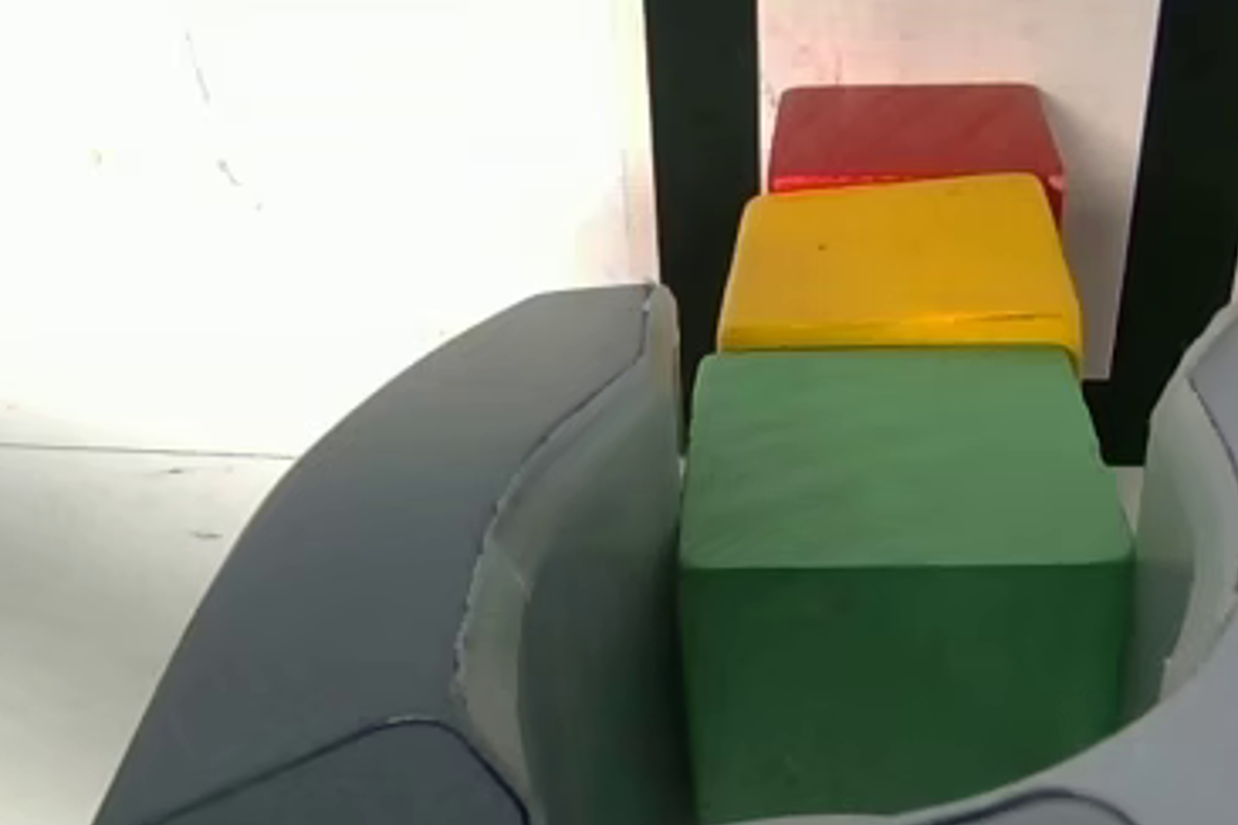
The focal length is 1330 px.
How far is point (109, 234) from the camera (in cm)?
24.4
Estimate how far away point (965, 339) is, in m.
0.141
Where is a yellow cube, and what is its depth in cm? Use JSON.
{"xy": [904, 262], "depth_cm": 15.4}
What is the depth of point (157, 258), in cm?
24.6
